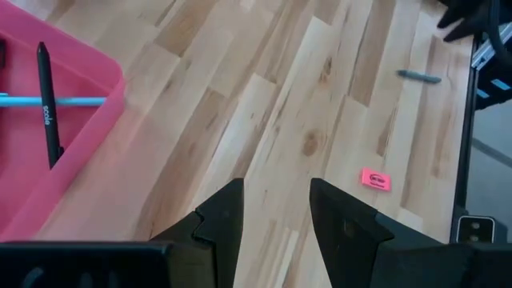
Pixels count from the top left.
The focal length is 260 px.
1. need to line up on the black pen at (46, 85), how much each way
In centimeters, please.
21.5 left, 2.6 up
2. Looking down the gripper's axis, how far ahead of the tips is the black pen at (46, 85)? In centimeters, please. Number only.
15.6
